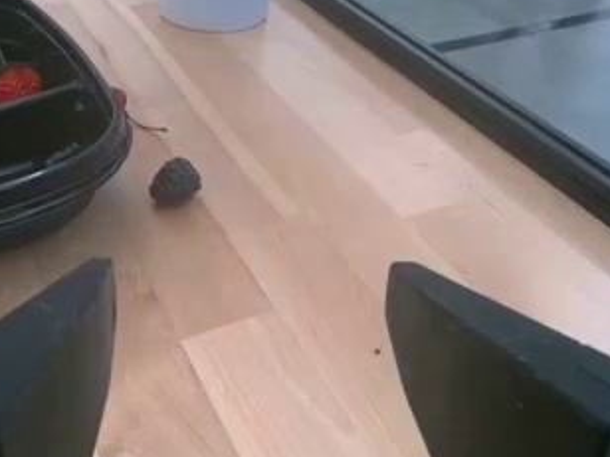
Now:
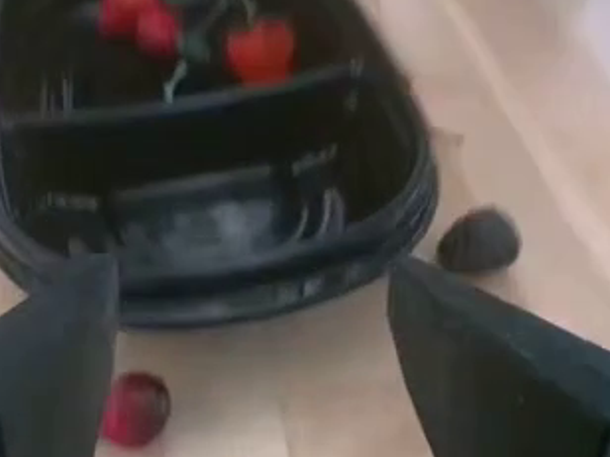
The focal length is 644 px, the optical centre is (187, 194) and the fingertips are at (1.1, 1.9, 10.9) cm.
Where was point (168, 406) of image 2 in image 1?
out of view
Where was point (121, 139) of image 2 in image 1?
out of view
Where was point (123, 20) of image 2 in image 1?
out of view
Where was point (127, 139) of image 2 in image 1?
out of view
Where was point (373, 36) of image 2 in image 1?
[95, 69]
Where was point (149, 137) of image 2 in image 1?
out of view
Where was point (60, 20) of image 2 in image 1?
out of view
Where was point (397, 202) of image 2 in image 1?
[98, 144]
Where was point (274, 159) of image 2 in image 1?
[33, 157]
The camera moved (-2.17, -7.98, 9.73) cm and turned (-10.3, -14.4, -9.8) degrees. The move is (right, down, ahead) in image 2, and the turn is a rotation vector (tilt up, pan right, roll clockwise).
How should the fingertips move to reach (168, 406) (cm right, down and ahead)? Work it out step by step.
Same point in image 1: out of view, so can't triangulate
Depth ≈ 19.9 cm
Right of the camera = (x - centre x) · depth / focal length = (168 - 187) · 19.9 / 644 = -0.6 cm
Down from the camera = (y - centre y) · depth / focal length = (406 - 194) · 19.9 / 644 = 6.6 cm
Offset = (right, down, depth) - fingertips = (-0.6, 6.6, 19.9) - (1.1, 1.9, 10.9) = (-1.7, 4.7, 9.0) cm
Is that point where the fingertips would close? no
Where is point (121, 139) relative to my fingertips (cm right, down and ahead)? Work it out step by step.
Same point in image 1: out of view, so can't triangulate
Depth ≈ 24.7 cm
Right of the camera = (x - centre x) · depth / focal length = (121 - 187) · 24.7 / 644 = -2.5 cm
Down from the camera = (y - centre y) · depth / focal length = (139 - 194) · 24.7 / 644 = -2.1 cm
Offset = (right, down, depth) - fingertips = (-2.5, -2.1, 24.7) - (1.1, 1.9, 10.9) = (-3.6, -4.0, 13.8) cm
Is that point where the fingertips would close? no
